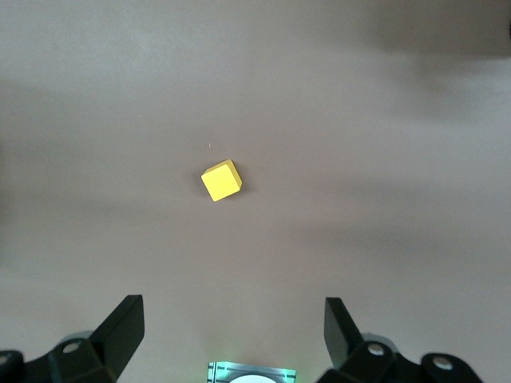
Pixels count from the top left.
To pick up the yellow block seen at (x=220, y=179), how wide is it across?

5.7 centimeters.

